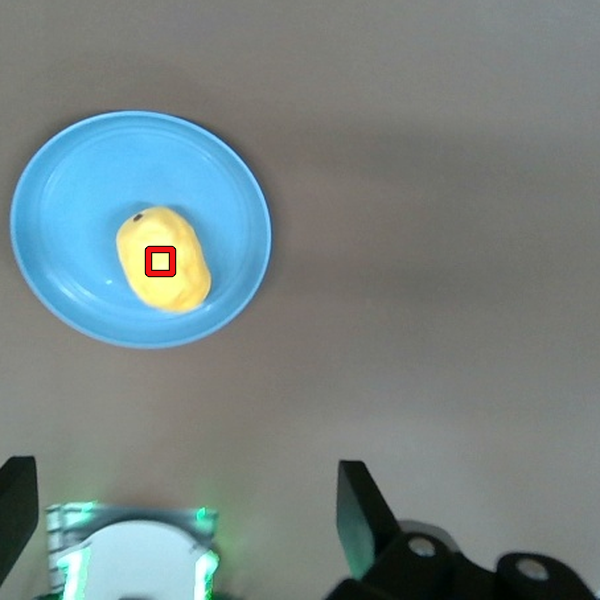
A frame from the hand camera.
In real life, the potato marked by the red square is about 8.6 centimeters long.
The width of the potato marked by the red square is 6.1 centimeters.
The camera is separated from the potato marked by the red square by 36.8 centimeters.
